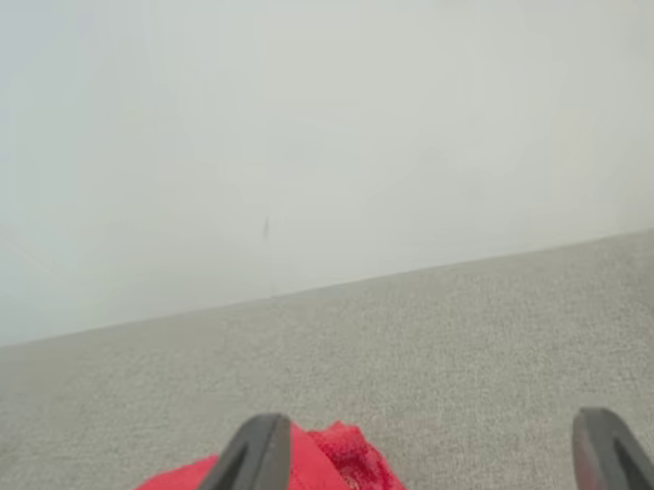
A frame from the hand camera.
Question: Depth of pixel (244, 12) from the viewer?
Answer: 0.613 m

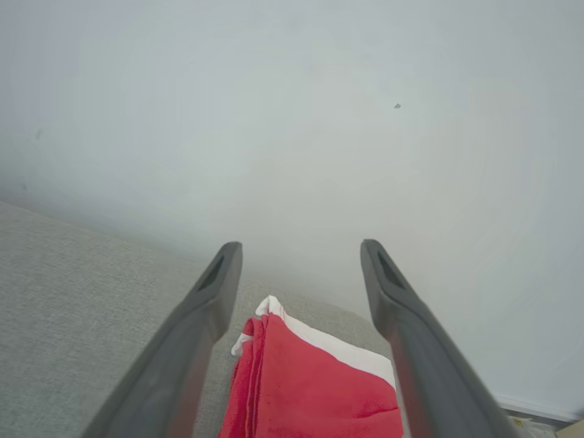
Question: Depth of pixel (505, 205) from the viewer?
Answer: 0.371 m

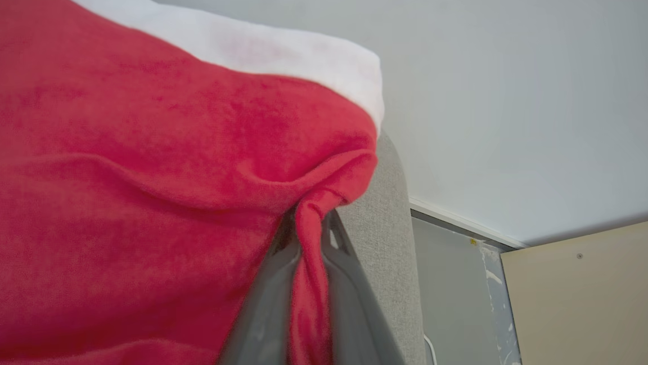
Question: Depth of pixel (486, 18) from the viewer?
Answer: 0.303 m

